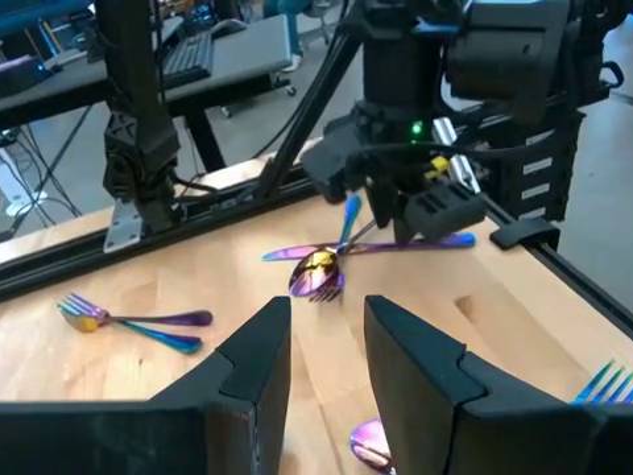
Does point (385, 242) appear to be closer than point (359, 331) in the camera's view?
No

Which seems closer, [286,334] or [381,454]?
[286,334]

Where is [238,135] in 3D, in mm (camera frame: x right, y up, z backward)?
(-556, 720, -2997)

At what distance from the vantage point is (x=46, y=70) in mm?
997

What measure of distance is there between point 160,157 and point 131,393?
0.265 meters

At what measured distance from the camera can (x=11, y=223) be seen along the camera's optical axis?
2791 millimetres

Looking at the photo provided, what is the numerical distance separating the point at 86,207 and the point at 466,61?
2.648 metres

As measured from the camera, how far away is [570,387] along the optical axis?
0.300 m

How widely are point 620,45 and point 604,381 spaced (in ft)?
10.897

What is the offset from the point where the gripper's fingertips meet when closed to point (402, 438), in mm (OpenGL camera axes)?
(12, -20, 24)

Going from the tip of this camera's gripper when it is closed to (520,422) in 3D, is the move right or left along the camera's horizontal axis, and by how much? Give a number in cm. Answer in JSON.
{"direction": "right", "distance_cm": 1.9}

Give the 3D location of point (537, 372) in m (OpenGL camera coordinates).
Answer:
(0.159, -0.098, -0.314)

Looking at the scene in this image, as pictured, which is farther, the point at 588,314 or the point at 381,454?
the point at 588,314

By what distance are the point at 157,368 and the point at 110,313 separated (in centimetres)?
12.4

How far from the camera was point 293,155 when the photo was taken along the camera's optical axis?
545 mm

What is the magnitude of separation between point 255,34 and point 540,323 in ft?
3.926

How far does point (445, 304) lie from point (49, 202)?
3039mm

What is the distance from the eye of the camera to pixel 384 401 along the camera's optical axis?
0.095 m

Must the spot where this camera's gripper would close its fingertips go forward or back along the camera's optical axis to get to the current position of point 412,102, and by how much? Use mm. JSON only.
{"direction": "forward", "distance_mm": 211}

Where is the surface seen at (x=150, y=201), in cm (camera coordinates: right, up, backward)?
(-20.8, 4.6, -52.6)

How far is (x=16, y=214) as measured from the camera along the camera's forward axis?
2894 mm

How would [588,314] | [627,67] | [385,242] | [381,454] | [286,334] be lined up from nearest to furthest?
1. [286,334]
2. [381,454]
3. [588,314]
4. [385,242]
5. [627,67]

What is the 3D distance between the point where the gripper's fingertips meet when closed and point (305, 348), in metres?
0.279

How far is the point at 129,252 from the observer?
554 millimetres

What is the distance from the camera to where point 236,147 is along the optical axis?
2.812m

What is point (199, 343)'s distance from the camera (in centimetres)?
40.6

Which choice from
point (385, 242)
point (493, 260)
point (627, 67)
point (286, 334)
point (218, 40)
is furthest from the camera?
point (627, 67)
